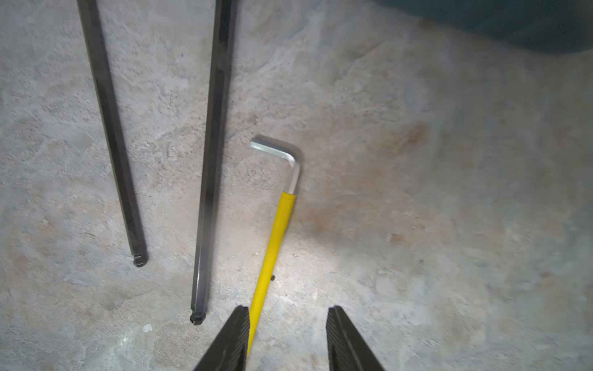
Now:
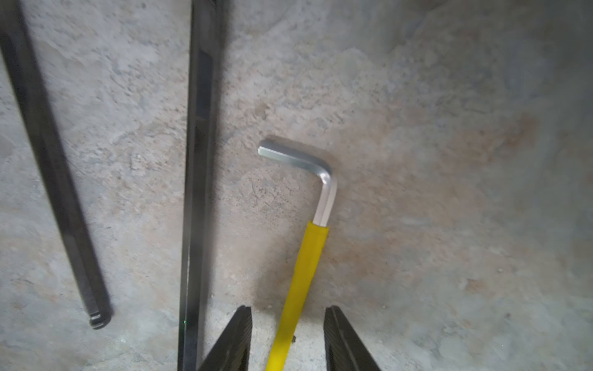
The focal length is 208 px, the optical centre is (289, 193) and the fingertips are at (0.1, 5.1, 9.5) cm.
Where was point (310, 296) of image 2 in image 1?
[285, 246]
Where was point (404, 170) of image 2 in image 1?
[345, 158]
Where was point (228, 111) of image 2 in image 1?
[231, 119]
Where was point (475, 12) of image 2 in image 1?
[383, 60]
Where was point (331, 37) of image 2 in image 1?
[296, 74]
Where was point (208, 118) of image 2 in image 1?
[219, 123]
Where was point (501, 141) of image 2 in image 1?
[406, 139]
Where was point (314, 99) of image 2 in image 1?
[286, 112]
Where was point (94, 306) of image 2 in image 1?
[137, 249]
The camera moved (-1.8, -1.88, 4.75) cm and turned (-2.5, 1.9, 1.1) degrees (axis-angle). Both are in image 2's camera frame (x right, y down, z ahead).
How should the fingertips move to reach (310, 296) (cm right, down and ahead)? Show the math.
Match in image 1: (285, 246)
Lens distortion: small
Without the rotation = (285, 246) rotated by (2.5, -1.9, -1.1) degrees = (279, 237)
Parallax in y = 237 − 296 = -59 px
Pixels from centre = 237 − 193 = 44 px
Depth = (focal length × move down − pixels from centre × move ahead) ÷ parallax = (208 × (-1.88) − 44 × 4.75) ÷ (-59) = (-391.04 − 209) ÷ (-59) = -600.04 ÷ (-59) = 10.2 cm
Right of the camera ≈ 1.0 cm
Down from the camera ≈ 4.7 cm
Offset = (right, down, depth) − fingertips = (1.0, 4.7, 10.2) − (0.1, 5.1, 9.5) = (0.9, -0.4, 0.7) cm
Would closing now pinch that exact spot? maybe
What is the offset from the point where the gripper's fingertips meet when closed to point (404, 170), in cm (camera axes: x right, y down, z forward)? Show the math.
Match in image 1: (345, 158)
Lens distortion: small
Without the rotation = (345, 158) rotated by (2.5, -1.9, -1.1) degrees = (337, 148)
Parallax in x = 337 − 404 = -67 px
Pixels from centre = 337 − 289 = 48 px
Depth = (focal length × move right − pixels from centre × move ahead) ÷ parallax = (208 × (-1.8) − 48 × 4.75) ÷ (-67) = (-374.4 − 228) ÷ (-67) = -602.4 ÷ (-67) = 9.0 cm
Right of the camera = (x − centre x) × depth ÷ focal length = (404 − 289) × 9.0 ÷ 208 = 5.0 cm
Down from the camera = (y − centre y) × depth ÷ focal length = (170 − 193) × 9.0 ÷ 208 = -1.0 cm
Offset = (right, down, depth) − fingertips = (5.0, -1.0, 9.0) − (0.1, 5.1, 9.5) = (4.9, -6.1, -0.5) cm
Would closing now pinch that exact spot? no
